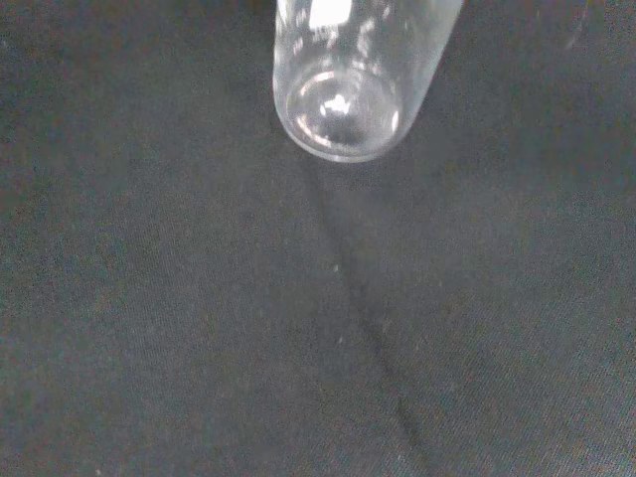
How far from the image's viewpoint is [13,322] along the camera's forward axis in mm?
169

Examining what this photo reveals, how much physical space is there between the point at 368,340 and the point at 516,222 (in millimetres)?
67

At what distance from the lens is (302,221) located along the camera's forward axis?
0.636 ft

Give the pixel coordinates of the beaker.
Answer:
(343, 94)

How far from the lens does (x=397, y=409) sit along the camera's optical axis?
170 mm

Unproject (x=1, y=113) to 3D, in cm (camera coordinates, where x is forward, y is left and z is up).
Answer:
(19.9, 10.4, 4.1)

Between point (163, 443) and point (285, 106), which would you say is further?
point (285, 106)

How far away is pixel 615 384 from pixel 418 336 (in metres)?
0.060

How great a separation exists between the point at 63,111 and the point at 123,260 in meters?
0.059

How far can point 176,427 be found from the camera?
0.529 ft

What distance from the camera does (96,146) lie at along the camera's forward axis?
0.197 meters

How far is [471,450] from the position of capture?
16.7 centimetres

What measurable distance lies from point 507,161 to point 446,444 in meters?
0.101

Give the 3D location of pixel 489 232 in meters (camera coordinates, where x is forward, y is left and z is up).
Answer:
(0.200, -0.055, 0.002)

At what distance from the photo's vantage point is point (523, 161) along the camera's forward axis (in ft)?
0.705

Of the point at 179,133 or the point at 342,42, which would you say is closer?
the point at 342,42

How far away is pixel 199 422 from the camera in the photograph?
16.2 centimetres

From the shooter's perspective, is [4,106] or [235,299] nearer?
[235,299]
